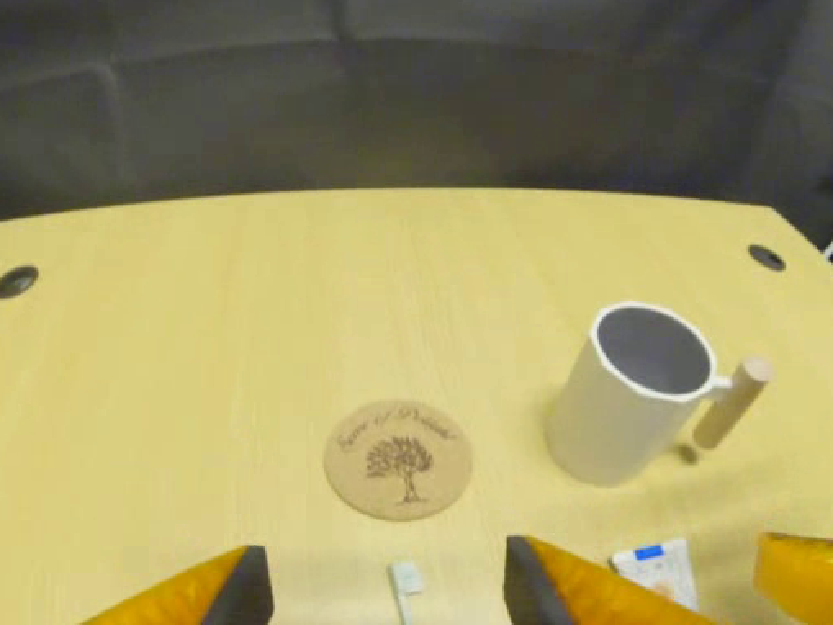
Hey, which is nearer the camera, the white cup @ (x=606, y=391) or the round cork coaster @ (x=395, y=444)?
Going with the white cup.

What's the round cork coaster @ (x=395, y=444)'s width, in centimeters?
It measures about 9.5cm.

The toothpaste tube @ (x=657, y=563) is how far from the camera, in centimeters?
About 26.6cm from the camera.

